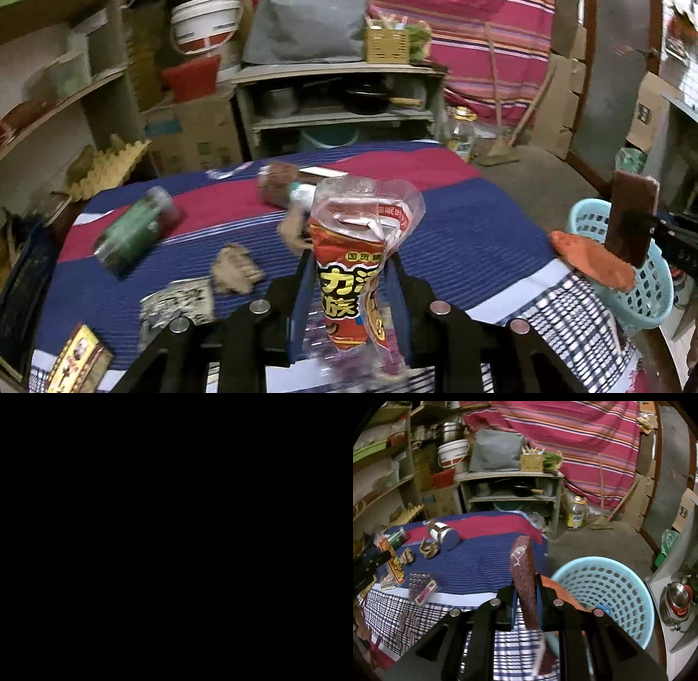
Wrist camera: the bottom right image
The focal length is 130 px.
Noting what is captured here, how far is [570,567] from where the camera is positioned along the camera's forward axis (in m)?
0.257

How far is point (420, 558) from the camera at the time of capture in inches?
11.50

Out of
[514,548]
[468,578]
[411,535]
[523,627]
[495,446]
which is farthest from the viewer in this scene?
[495,446]

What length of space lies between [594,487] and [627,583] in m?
1.248

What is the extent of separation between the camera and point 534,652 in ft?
0.453

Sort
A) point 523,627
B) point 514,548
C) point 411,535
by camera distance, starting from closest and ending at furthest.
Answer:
point 514,548 → point 523,627 → point 411,535

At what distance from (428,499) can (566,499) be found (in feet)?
3.962

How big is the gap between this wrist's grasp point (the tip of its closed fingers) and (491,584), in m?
0.135

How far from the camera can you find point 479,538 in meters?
0.345

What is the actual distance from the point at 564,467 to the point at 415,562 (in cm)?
132.1

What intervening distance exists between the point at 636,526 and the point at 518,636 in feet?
5.870

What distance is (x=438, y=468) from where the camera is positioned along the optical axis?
2.957 feet

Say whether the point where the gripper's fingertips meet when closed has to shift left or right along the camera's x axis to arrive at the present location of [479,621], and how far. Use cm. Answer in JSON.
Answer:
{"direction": "left", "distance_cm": 2.5}

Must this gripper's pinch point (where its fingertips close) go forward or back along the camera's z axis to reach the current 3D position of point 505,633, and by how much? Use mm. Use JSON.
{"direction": "forward", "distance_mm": 36}

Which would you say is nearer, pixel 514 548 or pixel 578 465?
pixel 514 548

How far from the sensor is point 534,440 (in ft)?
3.044

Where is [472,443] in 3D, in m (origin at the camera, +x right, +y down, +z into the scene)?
(-0.492, -0.908, 0.905)

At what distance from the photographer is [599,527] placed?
1.236m

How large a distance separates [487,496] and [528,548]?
1.036 metres

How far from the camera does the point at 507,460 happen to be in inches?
31.80

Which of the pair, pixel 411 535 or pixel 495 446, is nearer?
pixel 411 535

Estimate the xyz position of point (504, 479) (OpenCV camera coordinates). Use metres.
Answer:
(-0.181, -0.526, 1.018)

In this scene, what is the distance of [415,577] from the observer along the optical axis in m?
0.230

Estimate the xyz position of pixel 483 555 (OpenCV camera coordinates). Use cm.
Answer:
(-9.9, 3.0, 29.8)

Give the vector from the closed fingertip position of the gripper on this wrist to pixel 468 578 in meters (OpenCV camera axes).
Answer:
(-0.120, 0.038, 0.122)

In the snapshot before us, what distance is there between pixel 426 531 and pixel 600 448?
1.533 m

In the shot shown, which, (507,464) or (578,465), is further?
(578,465)
